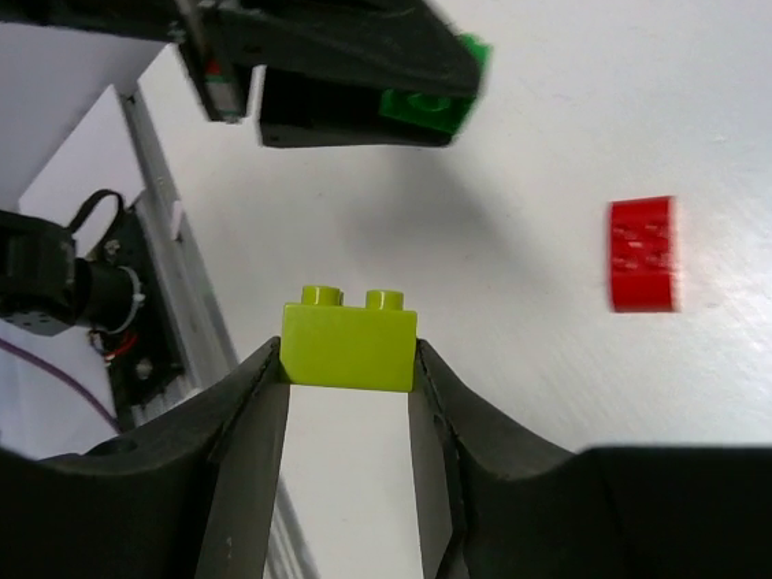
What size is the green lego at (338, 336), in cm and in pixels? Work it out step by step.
Real size: about 3.2 cm
Edge pixels: (283, 333), (415, 342)
Apparent size = sqrt((415 - 283)^2 + (342 - 333)^2) = 132 px
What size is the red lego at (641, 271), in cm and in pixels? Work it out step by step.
Real size: about 6.0 cm
Edge pixels: (639, 201), (643, 311)
Apparent size = sqrt((643 - 639)^2 + (311 - 201)^2) = 110 px
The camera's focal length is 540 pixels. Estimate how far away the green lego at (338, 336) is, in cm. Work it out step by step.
Depth = focal length * real size / apparent size = 540 * 3.2 / 132 = 13.1 cm
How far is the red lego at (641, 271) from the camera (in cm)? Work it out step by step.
Depth = focal length * real size / apparent size = 540 * 6.0 / 110 = 29.5 cm
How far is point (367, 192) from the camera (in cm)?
40.7
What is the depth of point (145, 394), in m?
0.483
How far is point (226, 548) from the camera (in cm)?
8.3
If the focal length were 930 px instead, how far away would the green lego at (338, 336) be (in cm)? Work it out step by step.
Depth = focal length * real size / apparent size = 930 * 3.2 / 132 = 22.5 cm
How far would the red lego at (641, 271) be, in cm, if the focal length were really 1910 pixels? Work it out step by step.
Depth = focal length * real size / apparent size = 1910 * 6.0 / 110 = 104.2 cm
